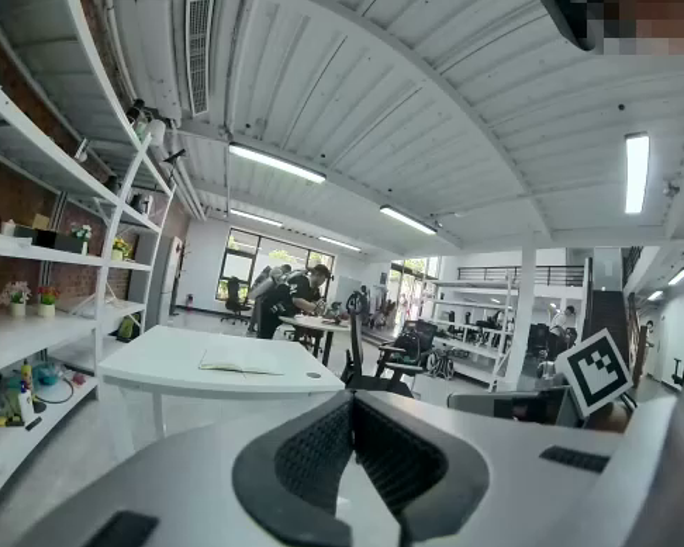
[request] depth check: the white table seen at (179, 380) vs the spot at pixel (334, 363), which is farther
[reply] The spot at pixel (334, 363), I'd say.
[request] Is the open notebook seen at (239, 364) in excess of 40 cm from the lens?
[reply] yep
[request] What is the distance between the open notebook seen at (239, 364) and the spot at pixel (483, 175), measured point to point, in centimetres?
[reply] That's roughly 309.7 cm.
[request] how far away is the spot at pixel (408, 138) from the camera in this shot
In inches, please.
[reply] I'd estimate 81.9 in.
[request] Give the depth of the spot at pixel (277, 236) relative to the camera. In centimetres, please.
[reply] Its depth is about 505.0 cm.
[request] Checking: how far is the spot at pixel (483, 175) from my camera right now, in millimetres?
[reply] It's roughly 2261 mm from the lens.
